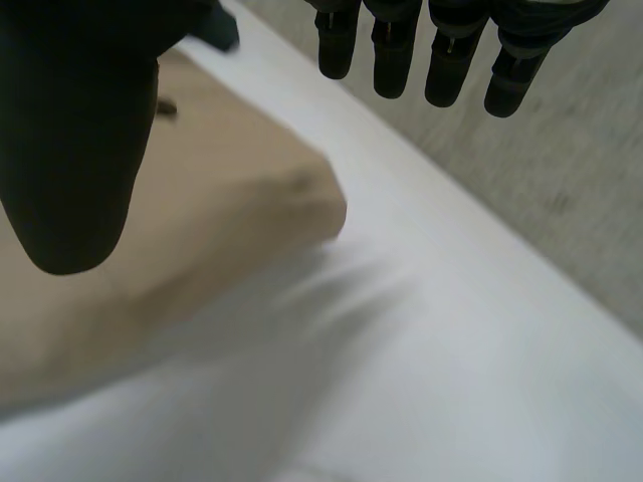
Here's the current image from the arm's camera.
When the spot at column 598, row 447 and the spot at column 60, row 417 are compared by camera distance, the farther is the spot at column 598, row 447.
In this image, the depth of the spot at column 547, row 375 is roughly 32.3 cm.
The spot at column 408, row 138 sits 65.6 cm from the camera.
The spot at column 207, row 319 appears at a camera distance of 20.2 cm.
